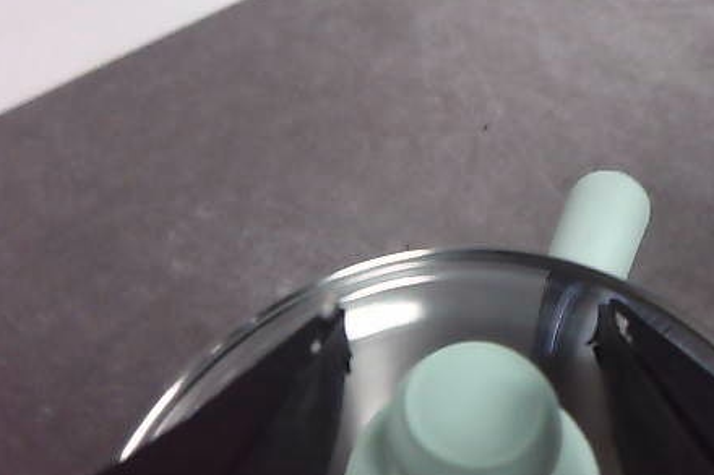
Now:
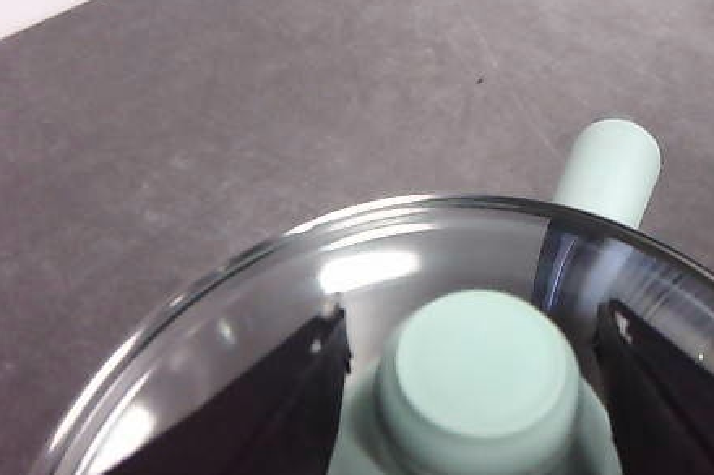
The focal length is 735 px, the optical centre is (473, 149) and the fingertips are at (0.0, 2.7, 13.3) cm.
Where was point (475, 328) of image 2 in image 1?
[471, 376]
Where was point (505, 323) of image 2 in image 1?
[497, 371]
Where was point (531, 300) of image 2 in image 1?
[527, 347]
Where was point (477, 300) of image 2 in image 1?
[474, 351]
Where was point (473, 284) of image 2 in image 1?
[472, 335]
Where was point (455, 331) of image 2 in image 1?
[453, 378]
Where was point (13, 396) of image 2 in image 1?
[51, 439]
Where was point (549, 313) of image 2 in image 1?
[545, 358]
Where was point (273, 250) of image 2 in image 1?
[295, 303]
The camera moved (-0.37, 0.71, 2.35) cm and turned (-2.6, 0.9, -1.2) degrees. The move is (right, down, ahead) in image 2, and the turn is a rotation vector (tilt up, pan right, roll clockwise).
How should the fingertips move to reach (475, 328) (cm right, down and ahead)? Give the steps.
In image 1: (471, 376)
Lens distortion: small
Corrected for the turn = (471, 376) rotated by (2.6, -0.9, 1.2) degrees = (455, 340)
Shift in x = 455 - 475 = -20 px
Pixels from centre = 455 - 473 = -18 px
Depth = (focal length * move right - pixels from centre * move ahead) / shift = (735 * (-0.37) - (-18) * 2.35) / (-20) = (-271.95 - (-42.3)) / (-20) = -229.65 / (-20) = 11.5 cm
Right of the camera = (x - centre x) * depth / focal length = (475 - 473) * 11.5 / 735 = 0.0 cm
Down from the camera = (y - centre y) * depth / focal length = (328 - 149) * 11.5 / 735 = 2.8 cm
From the fingertips = (right, down, depth) - fingertips = (0.0, 2.8, 11.5) - (0.0, 2.7, 13.3) = (0.0, 0.1, -1.8) cm
Between the fingers? yes
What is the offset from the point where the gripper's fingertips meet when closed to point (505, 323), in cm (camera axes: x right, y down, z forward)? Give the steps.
In image 1: (497, 371)
Lens distortion: small
Corrected for the turn = (497, 371) rotated by (2.6, -0.9, 1.2) degrees = (481, 335)
Shift in x = 481 - 505 = -24 px
Pixels from centre = 481 - 473 = 8 px
Depth = (focal length * move right - pixels from centre * move ahead) / shift = (735 * (-0.37) - 8 * 2.35) / (-24) = (-271.95 - 18.8) / (-24) = -290.75 / (-24) = 12.1 cm
Right of the camera = (x - centre x) * depth / focal length = (505 - 473) * 12.1 / 735 = 0.5 cm
Down from the camera = (y - centre y) * depth / focal length = (323 - 149) * 12.1 / 735 = 2.9 cm
From the fingertips = (right, down, depth) - fingertips = (0.5, 2.9, 12.1) - (0.0, 2.7, 13.3) = (0.5, 0.2, -1.2) cm
Between the fingers? yes
